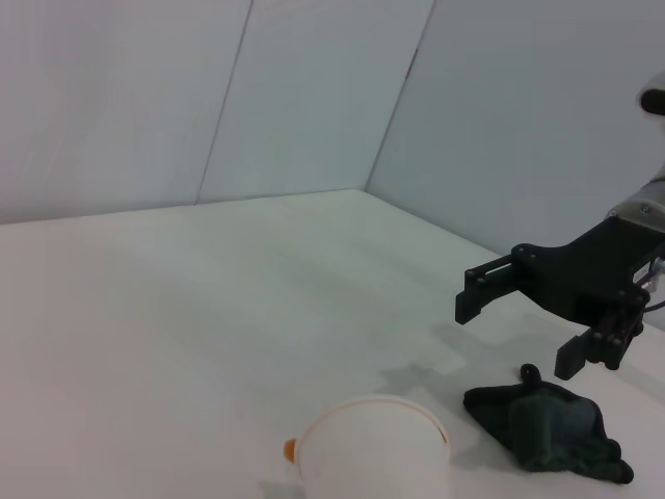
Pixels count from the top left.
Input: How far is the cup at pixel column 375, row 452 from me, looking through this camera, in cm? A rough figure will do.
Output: Approximately 26 centimeters
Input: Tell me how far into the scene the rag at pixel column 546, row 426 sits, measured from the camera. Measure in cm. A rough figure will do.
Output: Approximately 40 centimeters
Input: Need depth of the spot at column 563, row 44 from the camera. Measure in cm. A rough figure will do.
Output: Approximately 83 centimeters
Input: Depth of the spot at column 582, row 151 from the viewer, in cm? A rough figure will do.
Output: Approximately 84 centimeters
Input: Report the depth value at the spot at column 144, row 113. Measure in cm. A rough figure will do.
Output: Approximately 56 centimeters
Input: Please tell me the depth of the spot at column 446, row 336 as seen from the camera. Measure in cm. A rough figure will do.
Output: Approximately 57 centimeters
